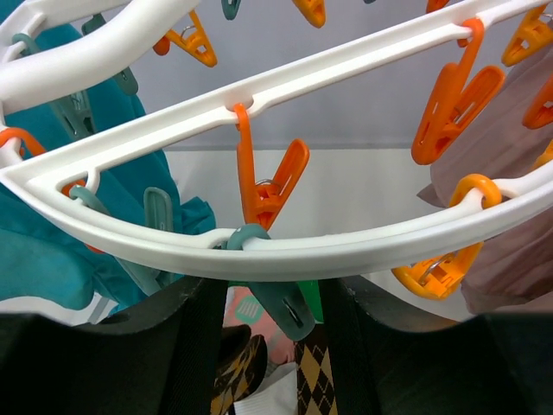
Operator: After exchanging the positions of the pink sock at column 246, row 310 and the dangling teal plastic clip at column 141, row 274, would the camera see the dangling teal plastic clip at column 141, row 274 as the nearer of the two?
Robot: no
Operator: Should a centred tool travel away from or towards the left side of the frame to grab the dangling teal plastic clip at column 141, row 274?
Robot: towards
